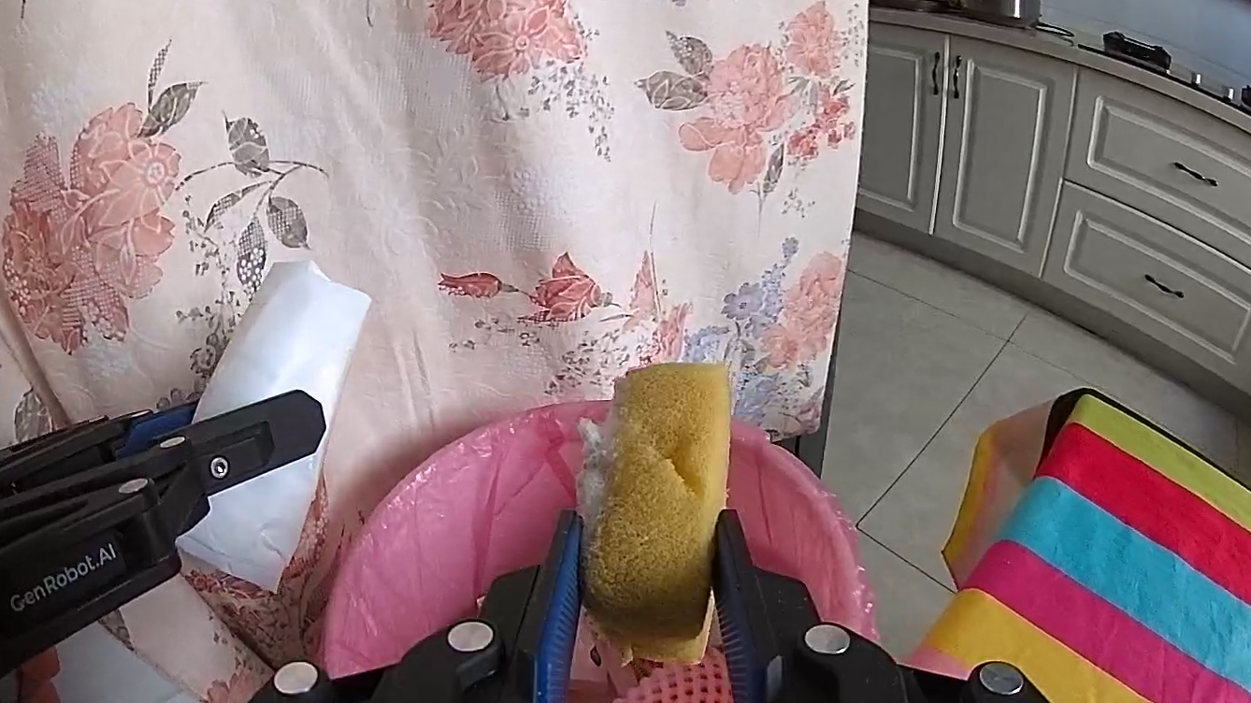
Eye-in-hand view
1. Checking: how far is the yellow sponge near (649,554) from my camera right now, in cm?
It's roughly 11.0 cm from the lens.
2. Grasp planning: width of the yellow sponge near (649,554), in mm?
It's about 24 mm across.
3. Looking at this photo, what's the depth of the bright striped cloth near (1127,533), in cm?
Roughly 26.7 cm.
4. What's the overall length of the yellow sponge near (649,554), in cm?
Approximately 6.8 cm.
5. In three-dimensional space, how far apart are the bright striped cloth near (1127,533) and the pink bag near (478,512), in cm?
The distance is about 41.5 cm.
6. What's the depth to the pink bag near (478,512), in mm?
The camera is 322 mm from the pink bag near (478,512).
